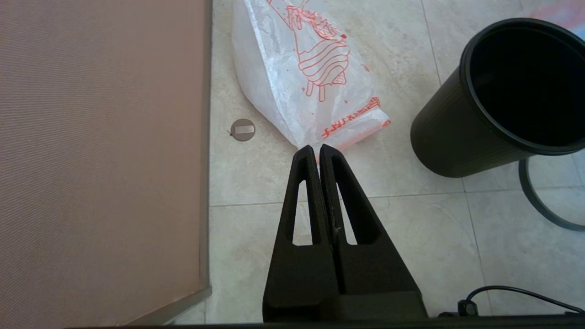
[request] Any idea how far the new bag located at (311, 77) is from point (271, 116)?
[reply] Around 12.9 cm
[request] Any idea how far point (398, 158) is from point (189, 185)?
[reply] Around 49.0 cm
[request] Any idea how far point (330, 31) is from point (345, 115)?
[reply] Around 21.6 cm
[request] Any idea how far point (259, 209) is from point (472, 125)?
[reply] Around 44.5 cm
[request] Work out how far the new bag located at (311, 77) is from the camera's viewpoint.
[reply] Around 67.9 cm
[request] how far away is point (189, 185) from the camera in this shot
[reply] Around 55.0 cm
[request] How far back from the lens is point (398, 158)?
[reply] Around 73.0 cm
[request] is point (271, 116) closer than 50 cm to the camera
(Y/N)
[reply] N
